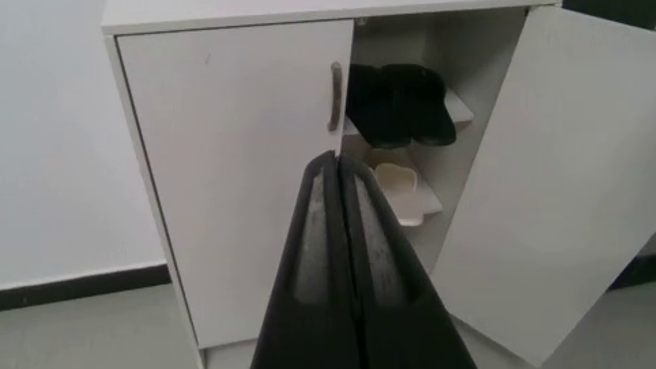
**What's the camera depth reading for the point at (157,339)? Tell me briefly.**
Maybe 937mm.

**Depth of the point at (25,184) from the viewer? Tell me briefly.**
Its depth is about 765mm.

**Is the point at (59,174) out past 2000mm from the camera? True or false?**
false

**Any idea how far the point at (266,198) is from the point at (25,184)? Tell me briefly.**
Around 501mm.

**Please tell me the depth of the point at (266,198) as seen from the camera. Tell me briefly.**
Roughly 573mm.

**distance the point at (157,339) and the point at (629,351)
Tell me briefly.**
Looks like 1046mm.

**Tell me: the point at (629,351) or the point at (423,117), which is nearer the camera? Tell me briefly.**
I'd say the point at (423,117).

